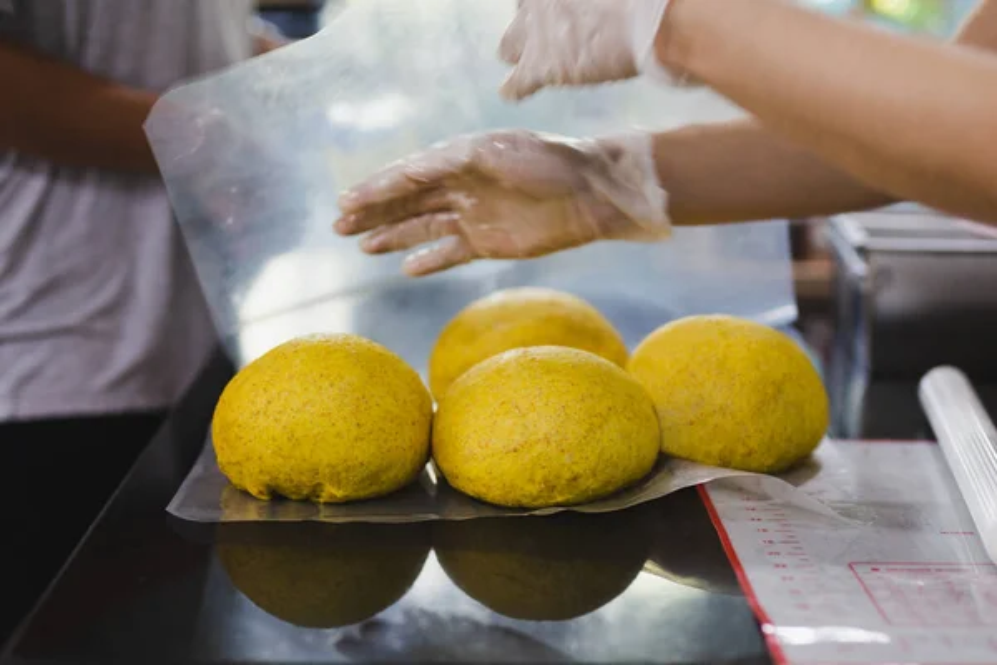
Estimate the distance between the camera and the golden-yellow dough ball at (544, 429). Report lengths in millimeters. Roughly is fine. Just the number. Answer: 848
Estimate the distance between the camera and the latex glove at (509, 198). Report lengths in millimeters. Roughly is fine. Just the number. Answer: 1021
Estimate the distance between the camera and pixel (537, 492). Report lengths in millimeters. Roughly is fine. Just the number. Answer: 851
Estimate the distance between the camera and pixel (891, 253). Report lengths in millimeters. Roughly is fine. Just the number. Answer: 1203
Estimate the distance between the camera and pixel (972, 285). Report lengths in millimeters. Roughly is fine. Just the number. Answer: 1171
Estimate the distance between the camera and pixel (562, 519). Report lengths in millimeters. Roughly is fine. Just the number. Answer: 853
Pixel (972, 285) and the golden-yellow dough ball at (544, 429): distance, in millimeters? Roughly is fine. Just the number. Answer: 483
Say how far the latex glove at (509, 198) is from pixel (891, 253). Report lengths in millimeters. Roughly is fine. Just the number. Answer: 361
